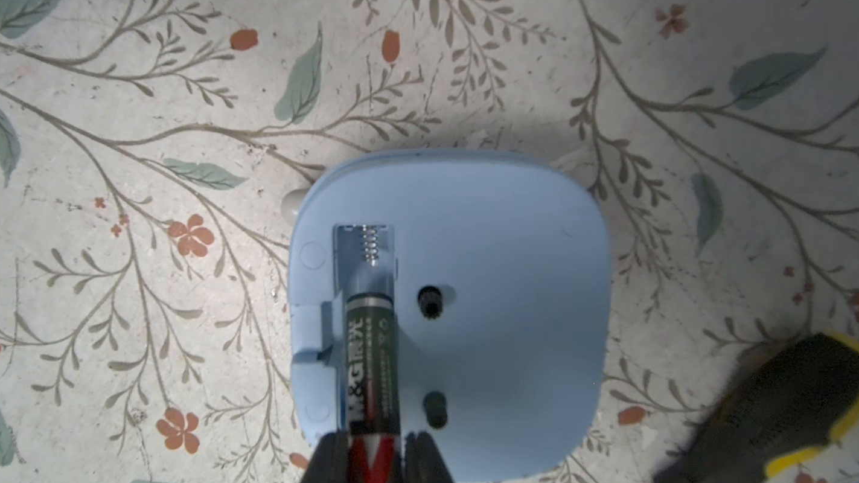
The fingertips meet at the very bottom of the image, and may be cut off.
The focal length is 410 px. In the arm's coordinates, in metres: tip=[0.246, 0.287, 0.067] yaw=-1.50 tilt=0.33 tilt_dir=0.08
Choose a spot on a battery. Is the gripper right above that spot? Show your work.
Battery: pixel (369, 370)
Where the gripper would land: (383, 454)
Gap right in the picture ≈ -0.003 m
Gap up in the picture ≈ 0.015 m
Picture right, in the arm's axes = (cos(yaw), sin(yaw)) = (cos(-1.50), sin(-1.50)) = (0.071, -0.997)
Picture up, in the arm's axes = (-sin(yaw), cos(yaw)) = (0.997, 0.071)
Move = gap right × picture right + gap up × picture up = -0.003 × (0.071, -0.997) + 0.015 × (0.997, 0.071) = (0.015, 0.004) m
Target = tip + move = (0.246, 0.287) + (0.015, 0.004) = (0.261, 0.291) m
Length of the move = √(0.015² + 0.004²) = 0.016 m
Lined up (within 0.02 m)? 0.016 < 0.02, so yes
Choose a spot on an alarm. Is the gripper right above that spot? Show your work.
Alarm: pixel (508, 307)
Where the gripper would land: (383, 454)
Gap right in the picture ≈ 0.034 m
Gap up in the picture ≈ 0.028 m
Picture right, in the arm's axes = (cos(yaw), sin(yaw)) = (cos(-1.50), sin(-1.50)) = (0.071, -0.997)
Picture up, in the arm's axes = (-sin(yaw), cos(yaw)) = (0.997, 0.071)
Move = gap right × picture right + gap up × picture up = 0.034 × (0.071, -0.997) + 0.028 × (0.997, 0.071) = (0.030, -0.032) m
Target = tip + move = (0.246, 0.287) + (0.030, -0.032) = (0.276, 0.255) m
Length of the move = √(0.030² + (-0.032)²) = 0.044 m
Lined up (within 0.02 m)? 0.044 ≥ 0.02, so no
